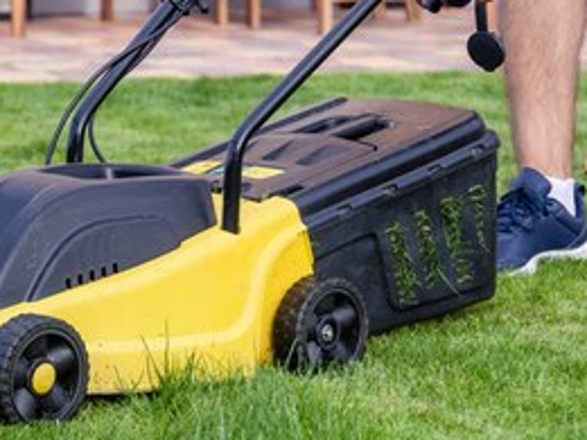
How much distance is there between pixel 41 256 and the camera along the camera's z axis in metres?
2.49

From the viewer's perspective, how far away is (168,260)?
255 cm

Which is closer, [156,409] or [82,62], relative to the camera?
[156,409]

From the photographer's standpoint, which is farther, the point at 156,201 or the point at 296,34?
the point at 296,34

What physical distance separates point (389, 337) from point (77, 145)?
48 centimetres

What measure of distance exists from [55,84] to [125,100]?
451mm

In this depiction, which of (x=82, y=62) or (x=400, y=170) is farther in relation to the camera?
(x=82, y=62)

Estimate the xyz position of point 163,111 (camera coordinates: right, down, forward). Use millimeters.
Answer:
(-315, -263, 5363)

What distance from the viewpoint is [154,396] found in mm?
2560

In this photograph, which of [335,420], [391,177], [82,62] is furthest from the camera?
[82,62]

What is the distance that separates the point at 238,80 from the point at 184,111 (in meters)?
0.69

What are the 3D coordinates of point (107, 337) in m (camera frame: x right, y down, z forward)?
(-0.21, 0.13, 2.50)

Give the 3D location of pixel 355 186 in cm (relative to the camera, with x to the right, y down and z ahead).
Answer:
(8, -4, 278)

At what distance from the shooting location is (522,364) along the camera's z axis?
8.89 feet

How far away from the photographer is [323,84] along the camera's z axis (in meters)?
5.91

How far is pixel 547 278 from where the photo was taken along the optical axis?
3.31 meters

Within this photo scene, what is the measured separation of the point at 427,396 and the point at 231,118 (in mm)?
2733

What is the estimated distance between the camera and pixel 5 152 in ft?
15.5

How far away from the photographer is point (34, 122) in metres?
5.25

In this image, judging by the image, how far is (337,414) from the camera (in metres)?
2.38

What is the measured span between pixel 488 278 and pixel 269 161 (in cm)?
37

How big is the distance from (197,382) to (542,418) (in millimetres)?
394

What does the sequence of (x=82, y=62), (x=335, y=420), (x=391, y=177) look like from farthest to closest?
(x=82, y=62) > (x=391, y=177) > (x=335, y=420)
